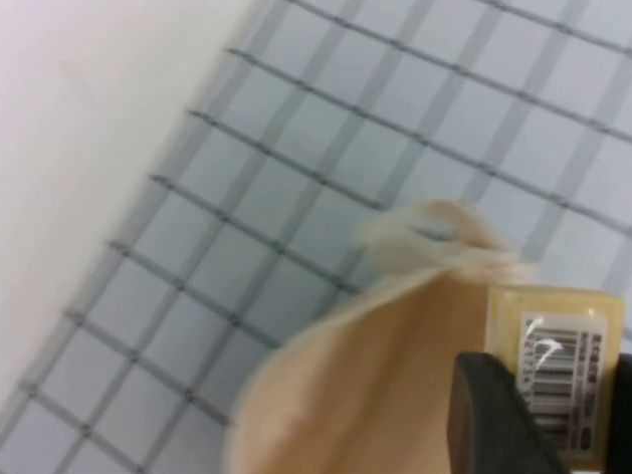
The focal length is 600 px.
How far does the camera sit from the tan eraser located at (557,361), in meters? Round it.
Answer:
0.11
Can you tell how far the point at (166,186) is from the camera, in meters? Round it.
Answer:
0.40
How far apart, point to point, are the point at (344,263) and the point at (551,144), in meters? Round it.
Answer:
0.15
